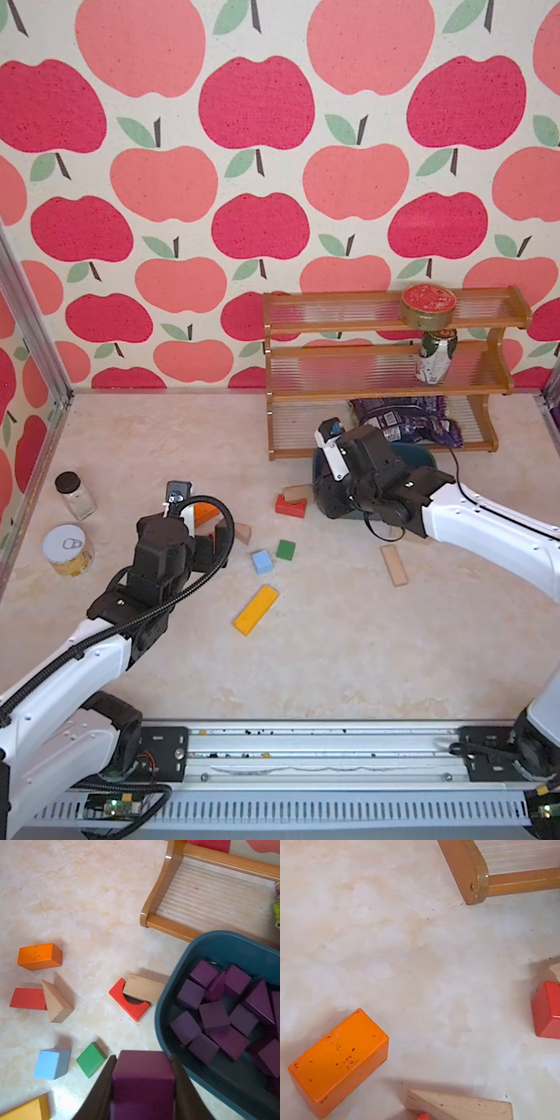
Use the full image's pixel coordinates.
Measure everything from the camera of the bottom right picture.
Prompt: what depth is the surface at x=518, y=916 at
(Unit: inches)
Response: 13.9 inches

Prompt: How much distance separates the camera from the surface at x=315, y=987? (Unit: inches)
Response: 11.3 inches

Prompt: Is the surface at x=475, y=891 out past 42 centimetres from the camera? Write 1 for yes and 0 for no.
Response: 0

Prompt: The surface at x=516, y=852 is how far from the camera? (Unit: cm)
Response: 40.4 centimetres

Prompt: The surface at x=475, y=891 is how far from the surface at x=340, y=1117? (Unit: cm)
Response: 20.7 centimetres

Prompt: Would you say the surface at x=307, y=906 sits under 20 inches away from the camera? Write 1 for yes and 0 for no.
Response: 1

